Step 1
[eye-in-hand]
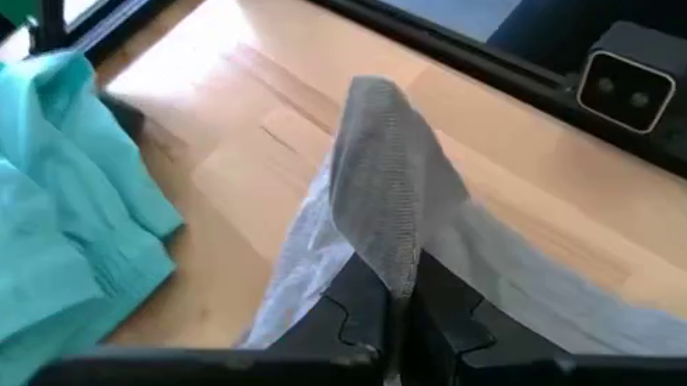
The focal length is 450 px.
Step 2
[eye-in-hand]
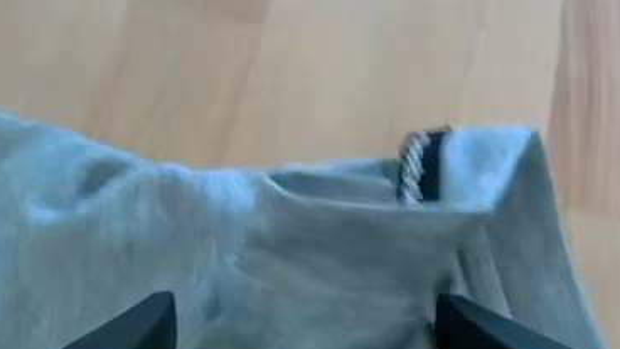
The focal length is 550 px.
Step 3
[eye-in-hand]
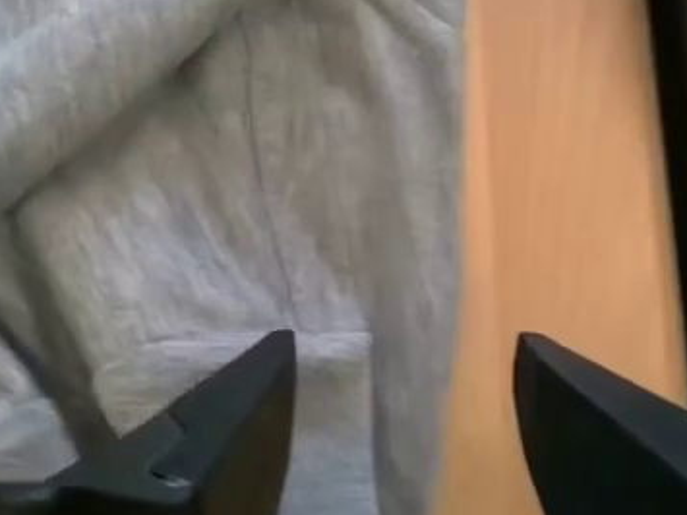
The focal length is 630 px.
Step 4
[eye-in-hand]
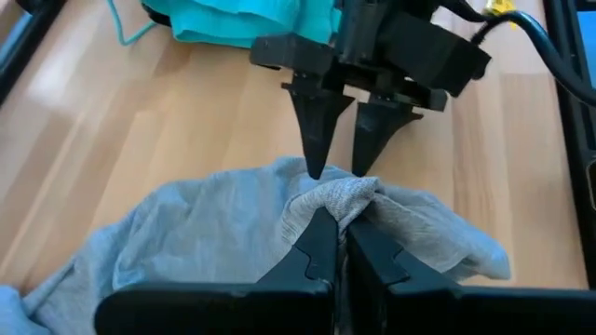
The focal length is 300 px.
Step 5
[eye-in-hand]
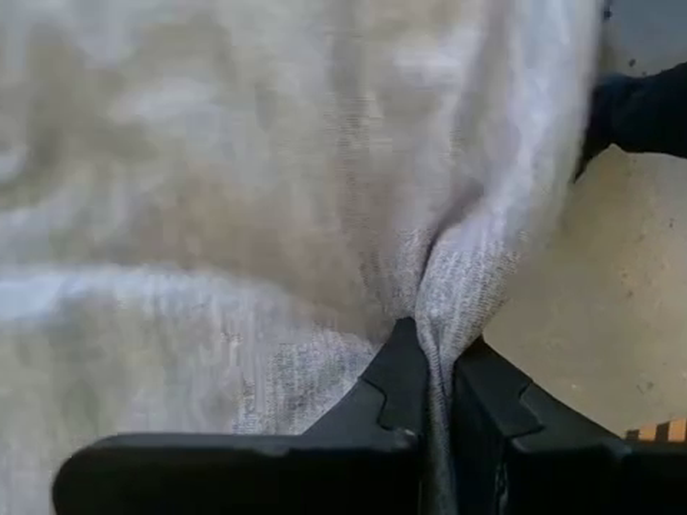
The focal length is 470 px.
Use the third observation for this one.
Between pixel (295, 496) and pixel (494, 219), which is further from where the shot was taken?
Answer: Pixel (494, 219)
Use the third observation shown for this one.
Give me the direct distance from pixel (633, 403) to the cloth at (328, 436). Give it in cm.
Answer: 6.8cm
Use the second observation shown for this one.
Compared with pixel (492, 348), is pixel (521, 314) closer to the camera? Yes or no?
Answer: No
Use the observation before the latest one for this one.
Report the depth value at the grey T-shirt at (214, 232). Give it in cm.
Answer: 29.6cm
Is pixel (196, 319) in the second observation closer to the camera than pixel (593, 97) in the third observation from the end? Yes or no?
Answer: Yes
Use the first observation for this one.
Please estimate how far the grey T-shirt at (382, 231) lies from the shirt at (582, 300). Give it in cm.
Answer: 17.5cm
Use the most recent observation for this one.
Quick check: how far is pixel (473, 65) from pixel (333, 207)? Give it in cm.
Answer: 5.4cm
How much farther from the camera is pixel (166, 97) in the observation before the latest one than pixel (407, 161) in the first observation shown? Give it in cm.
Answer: 30.3cm
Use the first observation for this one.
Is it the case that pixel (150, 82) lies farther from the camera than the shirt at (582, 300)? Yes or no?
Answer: Yes
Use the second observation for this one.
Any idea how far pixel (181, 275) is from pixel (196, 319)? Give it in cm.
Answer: 1.3cm
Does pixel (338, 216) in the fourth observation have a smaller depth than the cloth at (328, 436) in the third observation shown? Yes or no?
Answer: Yes
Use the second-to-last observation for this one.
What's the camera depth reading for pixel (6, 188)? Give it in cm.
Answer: 37.7cm
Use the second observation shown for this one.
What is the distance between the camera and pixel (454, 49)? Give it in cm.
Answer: 18.3cm
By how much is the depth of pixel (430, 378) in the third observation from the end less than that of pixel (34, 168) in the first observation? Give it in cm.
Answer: 13.4cm
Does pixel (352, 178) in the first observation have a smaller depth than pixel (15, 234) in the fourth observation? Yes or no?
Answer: Yes
